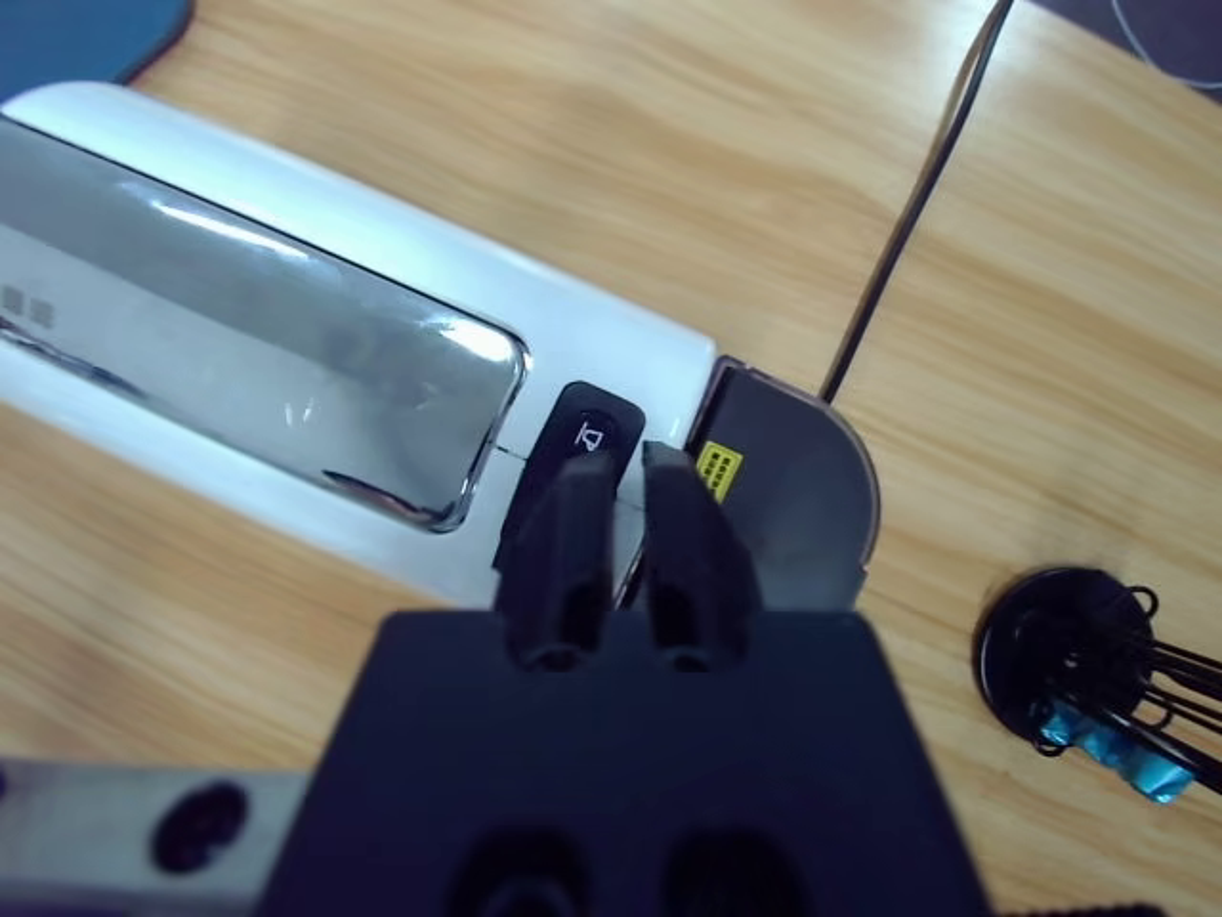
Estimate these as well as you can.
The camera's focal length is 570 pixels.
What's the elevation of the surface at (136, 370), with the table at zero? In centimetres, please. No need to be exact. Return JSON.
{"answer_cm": 22}
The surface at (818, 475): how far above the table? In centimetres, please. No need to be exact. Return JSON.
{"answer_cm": 17}
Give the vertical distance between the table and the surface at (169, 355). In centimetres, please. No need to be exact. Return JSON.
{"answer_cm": 22}
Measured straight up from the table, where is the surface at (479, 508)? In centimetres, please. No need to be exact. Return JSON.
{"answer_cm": 22}
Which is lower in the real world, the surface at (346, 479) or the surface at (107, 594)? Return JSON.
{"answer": "surface at (107, 594)"}
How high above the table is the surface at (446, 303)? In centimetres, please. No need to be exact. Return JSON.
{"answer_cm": 21}
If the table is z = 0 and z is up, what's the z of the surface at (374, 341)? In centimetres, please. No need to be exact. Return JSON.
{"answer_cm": 22}
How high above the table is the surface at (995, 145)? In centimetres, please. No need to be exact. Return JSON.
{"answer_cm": 0}
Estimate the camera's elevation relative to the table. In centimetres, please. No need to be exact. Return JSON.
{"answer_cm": 35}
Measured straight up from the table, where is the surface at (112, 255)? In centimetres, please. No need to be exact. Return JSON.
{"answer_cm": 22}
